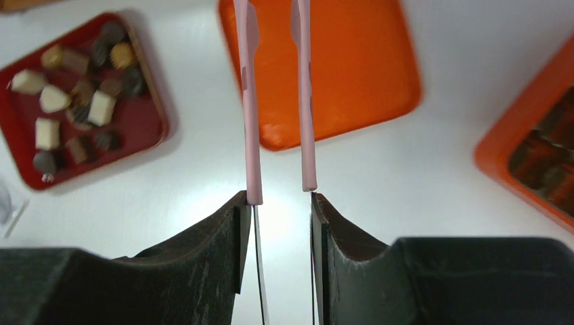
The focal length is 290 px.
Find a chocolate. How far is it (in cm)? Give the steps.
Pixel: (134, 84)
Edges: (131, 66), (136, 96)
Size in the image = √((136 − 131)² + (96 − 66)²) = 30 px
Physical size ≈ 3.6 cm
Depth = focal length × physical size ÷ size in the image = 290 × 3.6 ÷ 30 = 34.8 cm
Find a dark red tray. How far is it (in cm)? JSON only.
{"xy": [138, 123], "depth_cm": 36.6}
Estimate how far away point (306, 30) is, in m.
0.142
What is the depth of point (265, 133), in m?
0.341
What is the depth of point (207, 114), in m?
0.353
